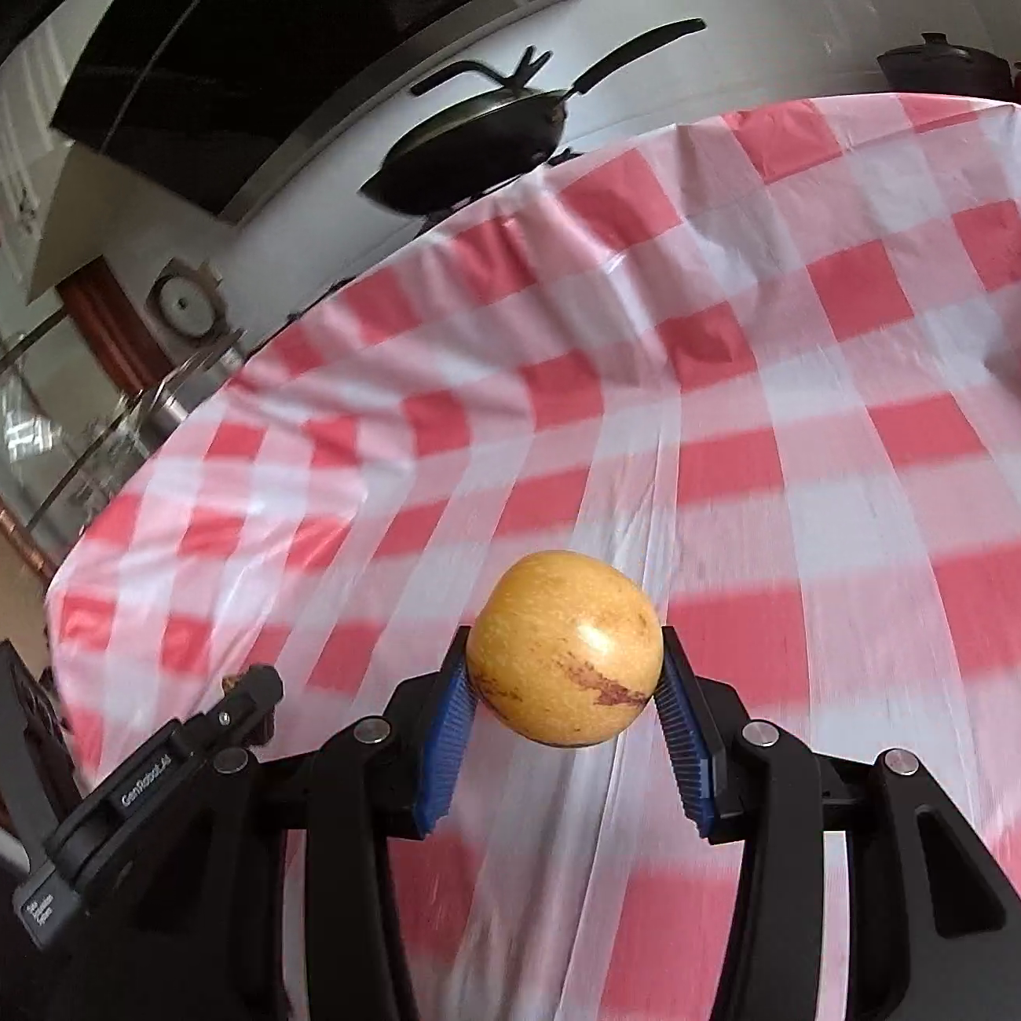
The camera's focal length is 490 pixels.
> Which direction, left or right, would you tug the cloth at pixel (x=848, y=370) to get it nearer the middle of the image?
Left.
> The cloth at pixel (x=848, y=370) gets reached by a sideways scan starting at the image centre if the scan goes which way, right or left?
Right.
